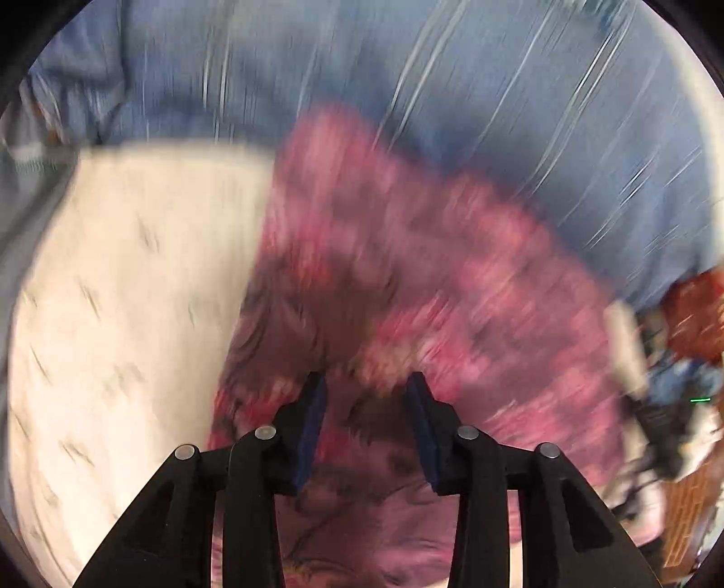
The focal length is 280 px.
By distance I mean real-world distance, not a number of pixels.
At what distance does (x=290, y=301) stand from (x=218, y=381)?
0.174 feet

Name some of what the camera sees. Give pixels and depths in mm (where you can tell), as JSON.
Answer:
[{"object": "pink floral garment", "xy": [407, 272]}, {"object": "blue plaid bedsheet", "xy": [497, 91]}, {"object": "cream leaf-print cloth", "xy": [135, 294], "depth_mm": 108}]

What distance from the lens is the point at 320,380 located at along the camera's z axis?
0.110 m

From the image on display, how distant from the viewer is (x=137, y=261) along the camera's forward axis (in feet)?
0.376

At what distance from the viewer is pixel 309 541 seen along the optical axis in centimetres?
9.6

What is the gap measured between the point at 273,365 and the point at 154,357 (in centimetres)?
6.1

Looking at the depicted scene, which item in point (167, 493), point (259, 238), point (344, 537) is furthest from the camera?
point (259, 238)

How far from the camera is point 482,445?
0.070 meters

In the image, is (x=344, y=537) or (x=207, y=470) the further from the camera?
(x=344, y=537)

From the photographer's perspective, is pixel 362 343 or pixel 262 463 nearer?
pixel 262 463

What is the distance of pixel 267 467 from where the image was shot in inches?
2.63

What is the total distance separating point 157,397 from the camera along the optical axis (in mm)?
98

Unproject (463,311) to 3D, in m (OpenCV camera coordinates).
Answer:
(0.061, 0.004, 0.160)

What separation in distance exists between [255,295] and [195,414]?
2.59 inches

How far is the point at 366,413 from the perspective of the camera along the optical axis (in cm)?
12.9

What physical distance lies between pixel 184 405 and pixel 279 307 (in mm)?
67

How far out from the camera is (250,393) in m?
0.114

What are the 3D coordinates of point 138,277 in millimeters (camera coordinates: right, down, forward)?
(-118, -14, 112)
